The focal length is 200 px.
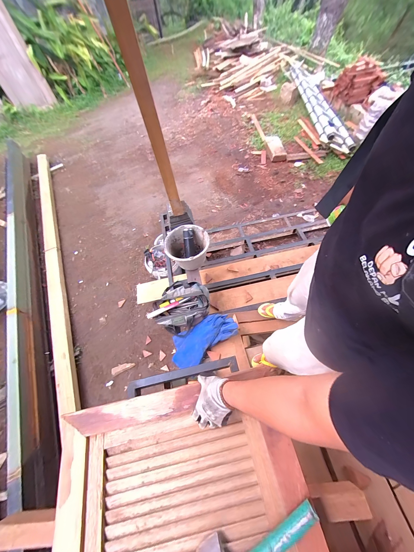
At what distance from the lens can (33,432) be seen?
1.403 meters

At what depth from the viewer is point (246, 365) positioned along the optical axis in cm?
107.8

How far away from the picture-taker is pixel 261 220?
7.686 ft

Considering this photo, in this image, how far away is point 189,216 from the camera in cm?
146.5

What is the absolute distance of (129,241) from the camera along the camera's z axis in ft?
7.531

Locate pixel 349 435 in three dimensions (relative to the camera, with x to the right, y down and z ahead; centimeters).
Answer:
(14.4, 16.1, 20.1)

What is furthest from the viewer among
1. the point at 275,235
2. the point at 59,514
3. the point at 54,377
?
the point at 275,235

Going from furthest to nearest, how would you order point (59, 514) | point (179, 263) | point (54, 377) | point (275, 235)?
point (275, 235), point (54, 377), point (179, 263), point (59, 514)

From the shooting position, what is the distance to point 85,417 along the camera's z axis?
54.0 cm

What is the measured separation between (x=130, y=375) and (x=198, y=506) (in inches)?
54.57

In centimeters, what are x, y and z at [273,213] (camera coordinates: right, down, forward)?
(80.1, -75.3, 239.9)

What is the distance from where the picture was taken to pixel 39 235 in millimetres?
2235

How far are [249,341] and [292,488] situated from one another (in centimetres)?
121.2

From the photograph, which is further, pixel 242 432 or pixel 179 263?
pixel 179 263

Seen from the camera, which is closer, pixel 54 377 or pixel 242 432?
pixel 242 432

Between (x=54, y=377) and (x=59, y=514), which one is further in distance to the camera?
(x=54, y=377)

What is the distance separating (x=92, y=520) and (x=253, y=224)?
232.8 cm

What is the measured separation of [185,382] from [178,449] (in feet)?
0.779

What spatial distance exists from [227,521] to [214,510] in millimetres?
34

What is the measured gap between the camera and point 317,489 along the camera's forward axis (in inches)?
20.02

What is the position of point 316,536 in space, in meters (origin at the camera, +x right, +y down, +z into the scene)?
(0.237, 0.562, 0.429)

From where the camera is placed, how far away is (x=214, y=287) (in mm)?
1614

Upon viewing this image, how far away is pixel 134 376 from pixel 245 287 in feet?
3.902
